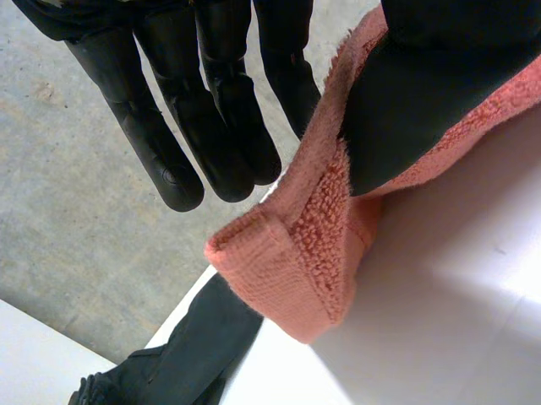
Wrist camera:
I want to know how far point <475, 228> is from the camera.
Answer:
about 201 mm
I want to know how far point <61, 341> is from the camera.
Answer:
about 569 mm
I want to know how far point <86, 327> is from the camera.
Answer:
about 606 mm
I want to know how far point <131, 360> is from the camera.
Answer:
about 441 mm
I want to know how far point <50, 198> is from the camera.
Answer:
about 572 mm
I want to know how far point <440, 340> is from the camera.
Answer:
about 172 mm
